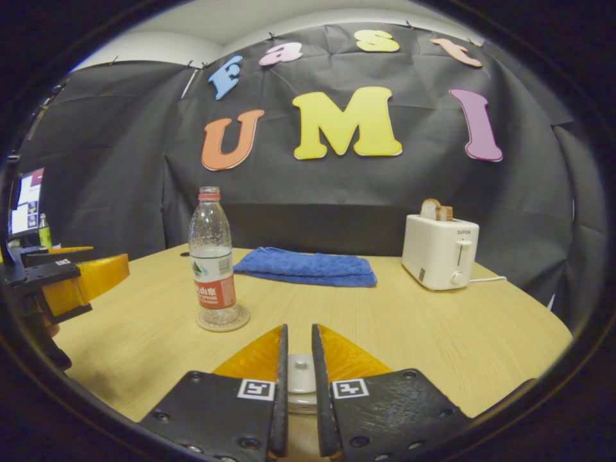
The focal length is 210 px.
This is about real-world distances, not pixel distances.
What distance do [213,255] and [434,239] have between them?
406 mm

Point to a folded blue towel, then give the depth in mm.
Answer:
(304, 266), 477 mm

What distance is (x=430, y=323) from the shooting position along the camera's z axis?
0.864 feet

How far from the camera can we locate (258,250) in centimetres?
61.4

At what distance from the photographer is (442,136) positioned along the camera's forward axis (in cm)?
46.6

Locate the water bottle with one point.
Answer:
(212, 256)

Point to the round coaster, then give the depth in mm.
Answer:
(227, 327), 255 mm

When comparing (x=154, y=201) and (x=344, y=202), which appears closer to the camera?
(x=344, y=202)

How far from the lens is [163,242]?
832 millimetres

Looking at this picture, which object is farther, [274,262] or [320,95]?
[320,95]

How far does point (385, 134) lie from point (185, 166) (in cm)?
85.1

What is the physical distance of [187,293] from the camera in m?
0.36

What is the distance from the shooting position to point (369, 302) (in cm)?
35.9

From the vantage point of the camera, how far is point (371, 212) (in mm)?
594

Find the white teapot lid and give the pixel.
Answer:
(301, 376)

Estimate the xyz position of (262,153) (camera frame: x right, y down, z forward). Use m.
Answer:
(-0.166, -0.326, 0.692)

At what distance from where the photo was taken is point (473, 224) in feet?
1.09

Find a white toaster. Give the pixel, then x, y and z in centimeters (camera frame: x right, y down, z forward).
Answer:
(440,250), at (27.4, 4.4, 35.8)

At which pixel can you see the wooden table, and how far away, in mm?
(432, 333), 232 mm

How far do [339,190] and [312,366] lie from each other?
1.924ft

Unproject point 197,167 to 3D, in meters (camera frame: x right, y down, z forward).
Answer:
(-0.488, -0.328, 0.783)

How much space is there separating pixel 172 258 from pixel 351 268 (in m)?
0.58
